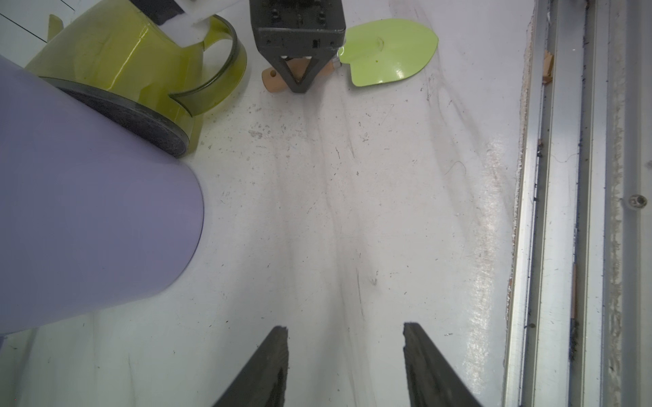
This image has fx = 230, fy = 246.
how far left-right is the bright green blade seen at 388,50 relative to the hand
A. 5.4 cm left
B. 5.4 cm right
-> B.
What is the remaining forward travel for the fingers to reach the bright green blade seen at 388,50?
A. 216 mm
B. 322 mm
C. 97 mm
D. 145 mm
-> A.
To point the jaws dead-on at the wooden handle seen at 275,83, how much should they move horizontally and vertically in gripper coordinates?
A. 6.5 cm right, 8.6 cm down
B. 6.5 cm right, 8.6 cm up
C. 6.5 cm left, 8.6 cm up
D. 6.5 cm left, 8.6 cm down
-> C.
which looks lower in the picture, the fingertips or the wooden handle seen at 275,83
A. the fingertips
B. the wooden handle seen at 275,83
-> A.
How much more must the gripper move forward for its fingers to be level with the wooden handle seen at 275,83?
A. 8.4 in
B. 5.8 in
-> A.
